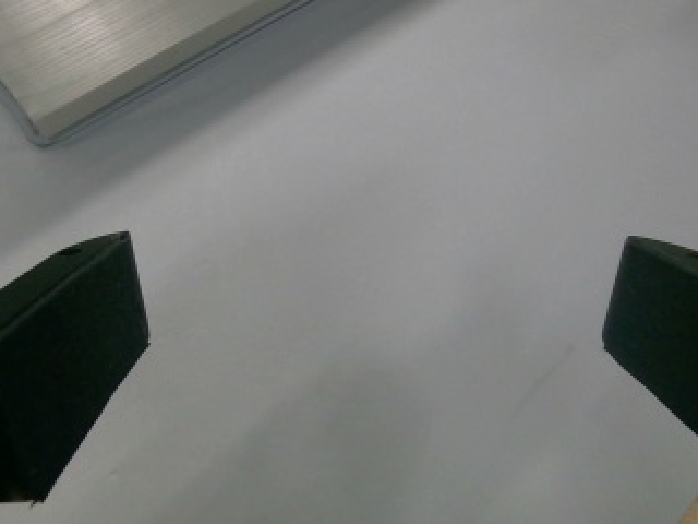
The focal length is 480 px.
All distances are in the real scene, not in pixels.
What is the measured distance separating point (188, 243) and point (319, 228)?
1.91 inches

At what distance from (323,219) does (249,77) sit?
0.304 ft

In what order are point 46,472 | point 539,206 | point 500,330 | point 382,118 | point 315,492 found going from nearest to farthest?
point 46,472
point 315,492
point 500,330
point 539,206
point 382,118

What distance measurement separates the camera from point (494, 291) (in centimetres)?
15.8

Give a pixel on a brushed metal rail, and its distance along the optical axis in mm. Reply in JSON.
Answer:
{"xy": [99, 55], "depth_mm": 213}

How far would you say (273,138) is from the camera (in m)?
0.200

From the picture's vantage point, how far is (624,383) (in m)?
0.139

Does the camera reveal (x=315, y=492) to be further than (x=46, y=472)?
Yes

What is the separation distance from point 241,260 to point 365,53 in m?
0.125

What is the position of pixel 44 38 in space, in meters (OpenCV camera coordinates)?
(-0.146, -0.107, 0.223)

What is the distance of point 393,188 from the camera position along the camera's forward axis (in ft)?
0.600

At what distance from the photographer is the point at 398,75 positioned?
217 millimetres

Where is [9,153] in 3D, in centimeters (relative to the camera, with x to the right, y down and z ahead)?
(-14.8, -4.7, 20.3)

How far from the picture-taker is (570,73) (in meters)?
0.212

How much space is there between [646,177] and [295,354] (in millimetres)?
147

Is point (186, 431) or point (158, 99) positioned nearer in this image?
point (186, 431)

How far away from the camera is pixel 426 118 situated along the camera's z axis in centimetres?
20.2

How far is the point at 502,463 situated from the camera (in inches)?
5.10
